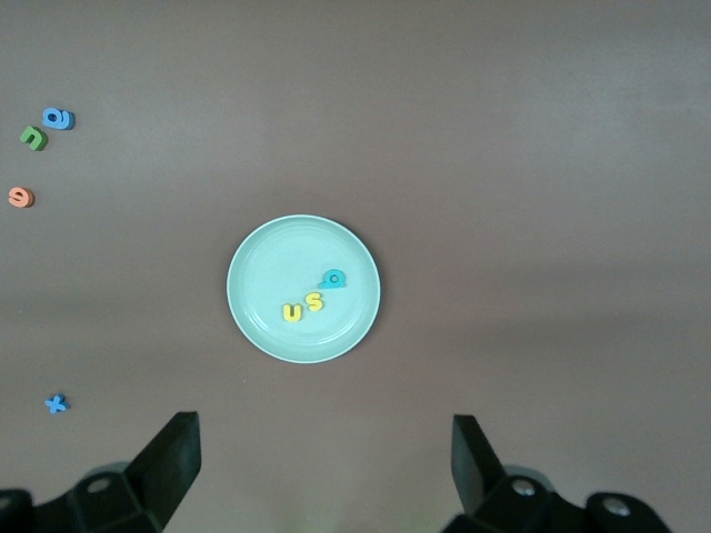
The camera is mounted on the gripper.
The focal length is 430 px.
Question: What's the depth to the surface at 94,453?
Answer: 25.2 inches.

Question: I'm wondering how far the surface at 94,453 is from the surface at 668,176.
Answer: 35.0 inches.

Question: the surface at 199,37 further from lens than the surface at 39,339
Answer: No.

